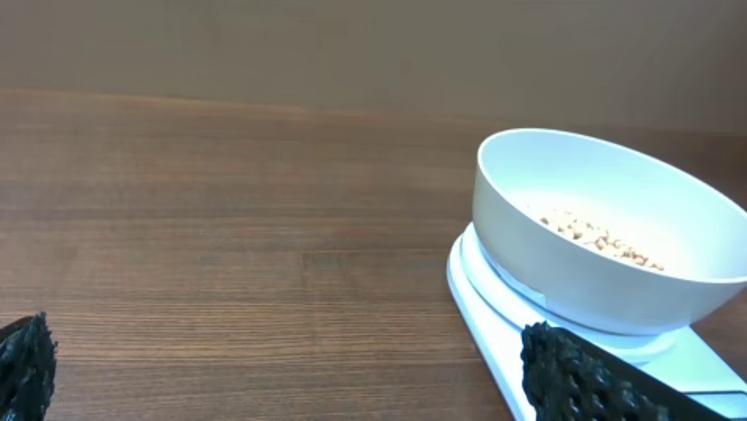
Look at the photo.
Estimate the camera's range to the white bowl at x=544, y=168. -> Around 15.3 inches.
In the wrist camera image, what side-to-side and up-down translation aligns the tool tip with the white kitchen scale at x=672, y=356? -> Right: 9.0 inches, down: 6.5 inches.
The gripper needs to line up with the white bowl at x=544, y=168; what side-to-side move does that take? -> Right: 7.4 inches.
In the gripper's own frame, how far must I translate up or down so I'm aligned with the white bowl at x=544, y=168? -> Down: 3.9 inches.
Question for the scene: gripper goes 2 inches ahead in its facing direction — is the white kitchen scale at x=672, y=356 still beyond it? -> Yes.
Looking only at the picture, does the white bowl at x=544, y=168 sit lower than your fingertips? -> No.
